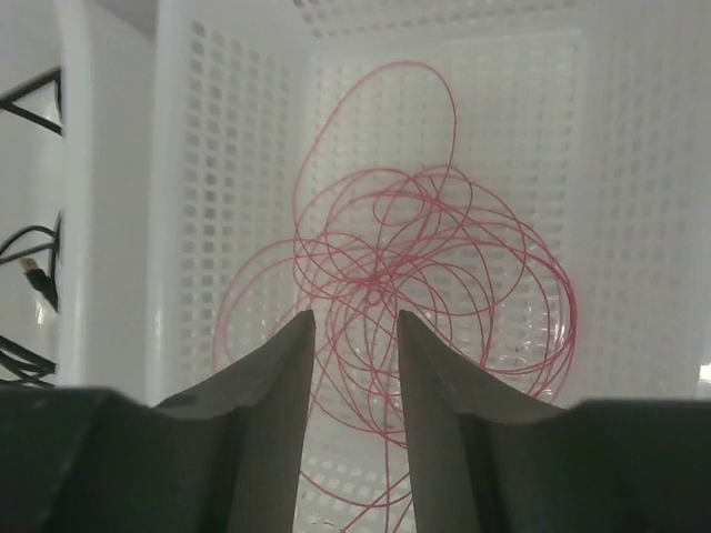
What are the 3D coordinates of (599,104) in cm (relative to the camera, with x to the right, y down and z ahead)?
(13.5, -9.3, 23.8)

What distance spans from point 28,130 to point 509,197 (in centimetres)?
43.5

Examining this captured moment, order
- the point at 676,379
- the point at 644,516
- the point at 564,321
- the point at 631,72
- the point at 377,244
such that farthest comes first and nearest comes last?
1. the point at 377,244
2. the point at 564,321
3. the point at 631,72
4. the point at 676,379
5. the point at 644,516

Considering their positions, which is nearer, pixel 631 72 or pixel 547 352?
pixel 631 72

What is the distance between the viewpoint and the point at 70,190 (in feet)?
0.680

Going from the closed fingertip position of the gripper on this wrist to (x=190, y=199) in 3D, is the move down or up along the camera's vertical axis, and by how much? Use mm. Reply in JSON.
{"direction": "up", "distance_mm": 60}

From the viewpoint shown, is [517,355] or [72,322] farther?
[517,355]

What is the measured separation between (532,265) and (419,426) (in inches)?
7.73

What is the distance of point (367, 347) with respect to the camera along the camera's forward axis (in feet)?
1.013

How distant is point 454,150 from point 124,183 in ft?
0.640

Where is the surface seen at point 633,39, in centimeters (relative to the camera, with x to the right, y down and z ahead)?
(13.1, -11.0, 20.3)

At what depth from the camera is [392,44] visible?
0.948 ft

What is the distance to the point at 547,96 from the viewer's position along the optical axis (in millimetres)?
258

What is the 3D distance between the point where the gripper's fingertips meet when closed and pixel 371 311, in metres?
0.158

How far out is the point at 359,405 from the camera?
1.024 feet

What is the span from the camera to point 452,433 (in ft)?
0.209

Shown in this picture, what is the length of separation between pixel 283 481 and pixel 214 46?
0.820 ft

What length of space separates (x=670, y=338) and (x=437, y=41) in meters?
0.220

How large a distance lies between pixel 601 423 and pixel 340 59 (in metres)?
0.318

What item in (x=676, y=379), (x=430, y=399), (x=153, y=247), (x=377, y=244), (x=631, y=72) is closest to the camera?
(x=430, y=399)

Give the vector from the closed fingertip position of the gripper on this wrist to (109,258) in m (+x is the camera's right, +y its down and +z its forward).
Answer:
(-0.123, -0.025, 0.068)

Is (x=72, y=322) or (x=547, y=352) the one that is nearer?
(x=72, y=322)

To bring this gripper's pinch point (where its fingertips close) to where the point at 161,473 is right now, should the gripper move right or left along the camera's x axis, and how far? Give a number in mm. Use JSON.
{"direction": "left", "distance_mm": 19}

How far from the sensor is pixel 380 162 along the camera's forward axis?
29.9cm

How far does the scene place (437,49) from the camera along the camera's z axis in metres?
0.281

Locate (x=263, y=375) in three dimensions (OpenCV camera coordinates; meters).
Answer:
(-0.019, 0.021, 0.087)

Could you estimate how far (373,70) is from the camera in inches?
11.70
